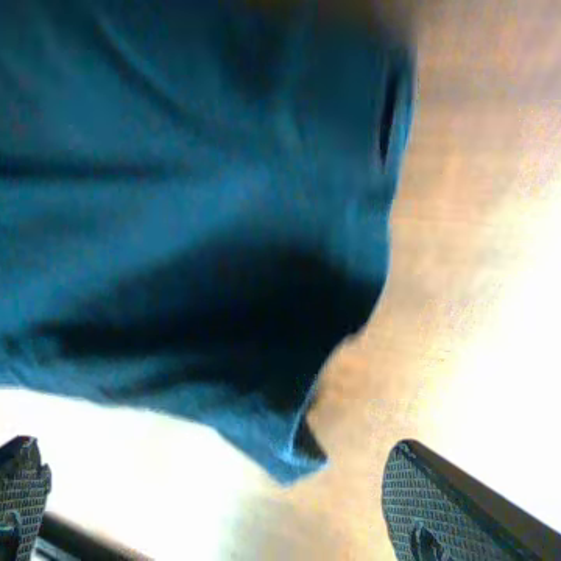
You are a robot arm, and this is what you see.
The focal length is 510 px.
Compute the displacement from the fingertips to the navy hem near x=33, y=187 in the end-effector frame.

left: 2.9 inches, up: 0.8 inches and forward: 4.9 inches

